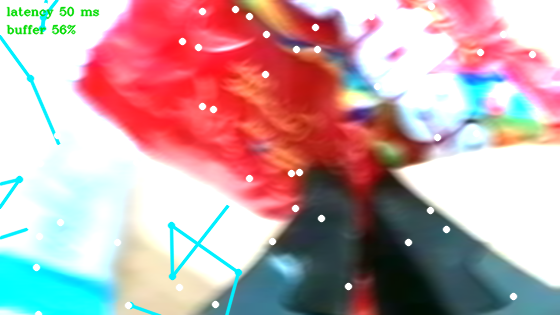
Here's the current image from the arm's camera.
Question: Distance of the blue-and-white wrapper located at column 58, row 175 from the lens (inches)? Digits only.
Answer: 5.5

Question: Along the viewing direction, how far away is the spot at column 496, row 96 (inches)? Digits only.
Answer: 3.5

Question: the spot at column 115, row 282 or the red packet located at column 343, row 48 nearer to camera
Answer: red packet located at column 343, row 48

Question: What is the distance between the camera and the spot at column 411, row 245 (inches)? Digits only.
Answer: 3.0

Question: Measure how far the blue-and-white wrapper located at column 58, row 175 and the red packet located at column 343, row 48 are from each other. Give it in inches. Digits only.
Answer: 3.1

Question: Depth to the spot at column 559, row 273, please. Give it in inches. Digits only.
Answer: 5.7

